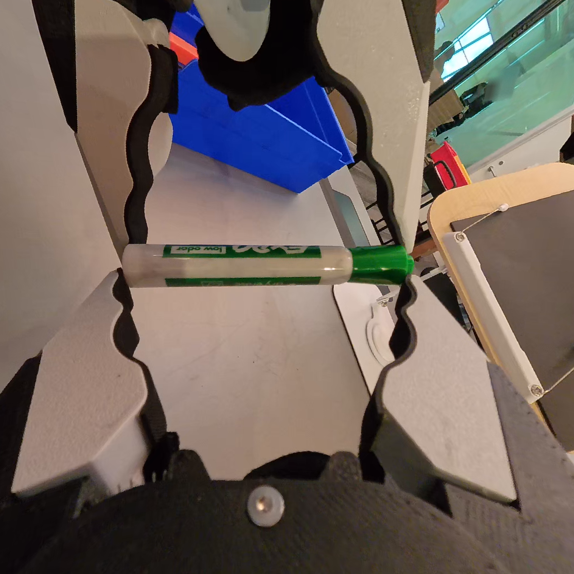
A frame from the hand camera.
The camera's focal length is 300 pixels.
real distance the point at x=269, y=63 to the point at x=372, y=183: 353.8 cm
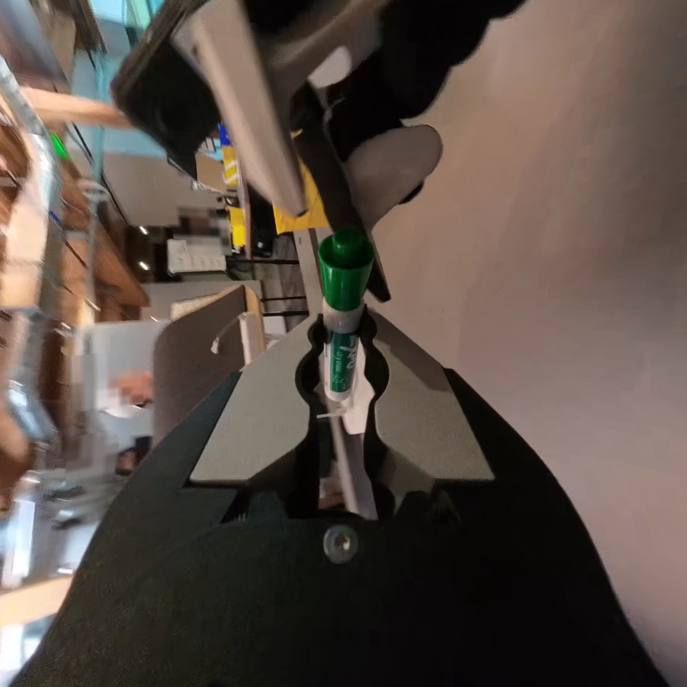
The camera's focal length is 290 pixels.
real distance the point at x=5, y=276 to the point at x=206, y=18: 418.5 cm
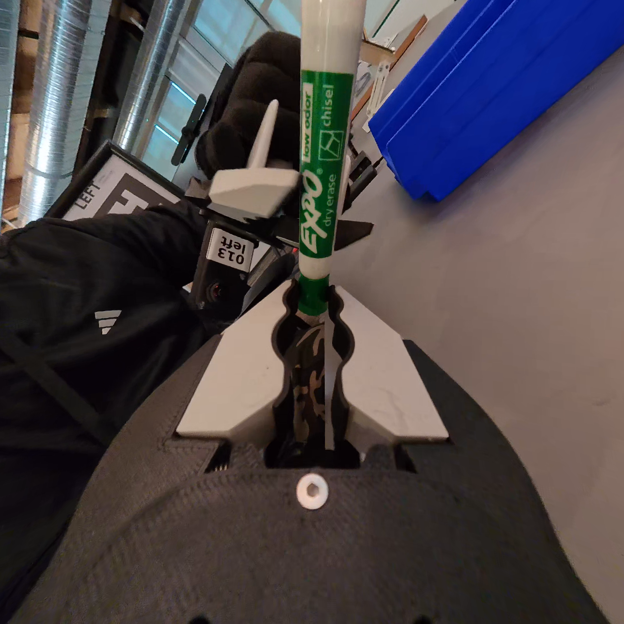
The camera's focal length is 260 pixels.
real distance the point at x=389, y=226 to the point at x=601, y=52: 24.2 cm
